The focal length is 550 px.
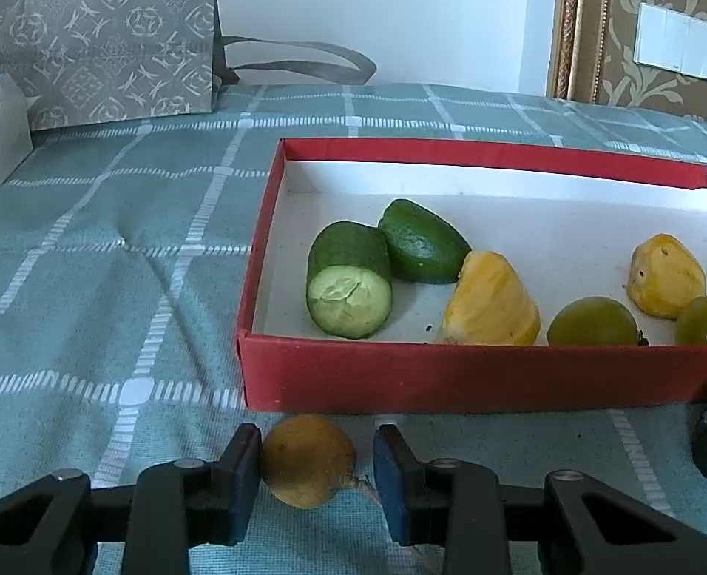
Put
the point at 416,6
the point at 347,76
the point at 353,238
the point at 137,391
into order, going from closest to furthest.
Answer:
the point at 137,391 < the point at 353,238 < the point at 347,76 < the point at 416,6

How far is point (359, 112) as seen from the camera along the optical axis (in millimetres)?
495

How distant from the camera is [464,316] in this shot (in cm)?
19.3

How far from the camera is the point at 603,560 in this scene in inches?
2.56

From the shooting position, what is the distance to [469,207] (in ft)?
1.063

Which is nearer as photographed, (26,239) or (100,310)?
(100,310)

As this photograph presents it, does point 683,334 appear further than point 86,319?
No

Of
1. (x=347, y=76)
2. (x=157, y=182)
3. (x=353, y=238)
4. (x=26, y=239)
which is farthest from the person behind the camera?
(x=347, y=76)

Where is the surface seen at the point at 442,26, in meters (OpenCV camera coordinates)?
(0.132, -0.374, 0.728)

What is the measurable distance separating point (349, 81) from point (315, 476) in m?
0.544

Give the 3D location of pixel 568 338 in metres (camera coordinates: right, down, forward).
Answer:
(0.078, 0.018, 0.190)

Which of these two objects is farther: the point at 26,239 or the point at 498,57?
the point at 498,57

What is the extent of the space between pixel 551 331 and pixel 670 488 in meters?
0.074

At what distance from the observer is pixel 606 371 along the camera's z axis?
0.178 meters

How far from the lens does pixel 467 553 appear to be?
0.070 meters

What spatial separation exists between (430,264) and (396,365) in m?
0.076

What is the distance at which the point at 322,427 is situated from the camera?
0.142 m

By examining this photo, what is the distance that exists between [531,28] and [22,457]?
0.792 m

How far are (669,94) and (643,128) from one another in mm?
238

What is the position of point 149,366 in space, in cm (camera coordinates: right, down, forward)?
(-7.8, 3.0, 20.0)

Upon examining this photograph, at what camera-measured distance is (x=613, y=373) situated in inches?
7.02

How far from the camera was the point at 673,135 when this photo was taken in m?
0.543

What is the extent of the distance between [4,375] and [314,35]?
0.666m
